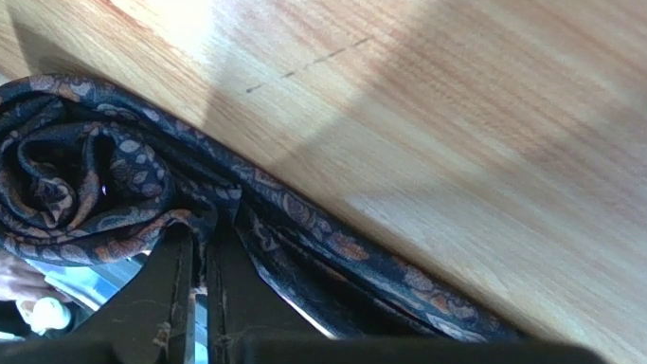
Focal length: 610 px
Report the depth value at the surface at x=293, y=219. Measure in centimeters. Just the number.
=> 12.5
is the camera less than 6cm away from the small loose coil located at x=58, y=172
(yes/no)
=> No
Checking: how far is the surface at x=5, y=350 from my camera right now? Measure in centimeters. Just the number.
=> 3.2
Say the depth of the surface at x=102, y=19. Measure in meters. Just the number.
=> 0.103
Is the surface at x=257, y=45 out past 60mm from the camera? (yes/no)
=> Yes
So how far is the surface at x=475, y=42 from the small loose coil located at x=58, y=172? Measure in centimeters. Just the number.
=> 9.6
